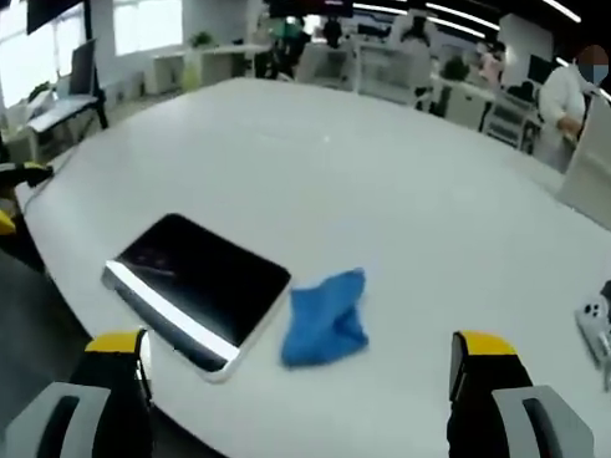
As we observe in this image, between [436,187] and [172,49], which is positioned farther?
[172,49]

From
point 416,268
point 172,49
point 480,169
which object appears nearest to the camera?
point 416,268

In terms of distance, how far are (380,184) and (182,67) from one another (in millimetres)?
4825

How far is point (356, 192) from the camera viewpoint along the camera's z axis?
465 mm

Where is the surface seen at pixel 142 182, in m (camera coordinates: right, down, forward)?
(-0.327, -0.091, 0.448)

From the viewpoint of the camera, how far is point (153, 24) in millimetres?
3160

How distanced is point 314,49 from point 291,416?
2349 mm

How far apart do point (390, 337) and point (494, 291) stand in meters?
0.198

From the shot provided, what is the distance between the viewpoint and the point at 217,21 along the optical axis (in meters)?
4.244

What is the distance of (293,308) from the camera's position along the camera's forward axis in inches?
11.02

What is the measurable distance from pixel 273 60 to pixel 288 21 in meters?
0.738

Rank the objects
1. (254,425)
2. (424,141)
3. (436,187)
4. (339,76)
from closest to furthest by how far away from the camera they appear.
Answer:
1. (254,425)
2. (436,187)
3. (424,141)
4. (339,76)

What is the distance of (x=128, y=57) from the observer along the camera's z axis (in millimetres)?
3151

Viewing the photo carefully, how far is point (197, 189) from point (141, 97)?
4.859 m

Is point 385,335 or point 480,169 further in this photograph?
point 480,169

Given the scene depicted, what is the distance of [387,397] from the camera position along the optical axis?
0.705 ft

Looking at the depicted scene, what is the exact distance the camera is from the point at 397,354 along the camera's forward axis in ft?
0.824

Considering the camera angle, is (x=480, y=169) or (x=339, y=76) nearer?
(x=480, y=169)

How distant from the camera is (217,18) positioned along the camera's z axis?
164.94 inches

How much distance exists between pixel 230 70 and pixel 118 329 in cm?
444.2

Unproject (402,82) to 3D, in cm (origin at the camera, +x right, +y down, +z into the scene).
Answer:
(68.9, -99.5, 152.0)

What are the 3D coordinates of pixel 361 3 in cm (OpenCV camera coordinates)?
(149.3, -545.1, 451.0)

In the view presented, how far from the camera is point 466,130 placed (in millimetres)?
887
